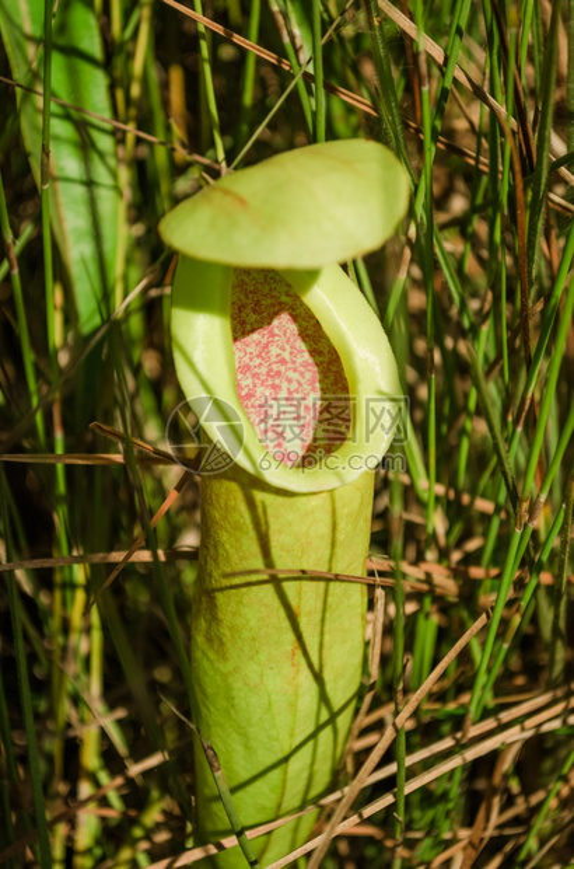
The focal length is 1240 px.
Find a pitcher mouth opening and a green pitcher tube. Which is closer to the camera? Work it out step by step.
Pitcher mouth opening: at (286, 370), depth ≈ 23.6 cm
Green pitcher tube: at (283, 471), depth ≈ 20.8 cm
Compare the depths: 20.8 < 23.6
Closer to the camera: green pitcher tube
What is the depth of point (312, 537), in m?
0.21
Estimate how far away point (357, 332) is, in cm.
21.5
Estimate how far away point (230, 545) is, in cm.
21.8
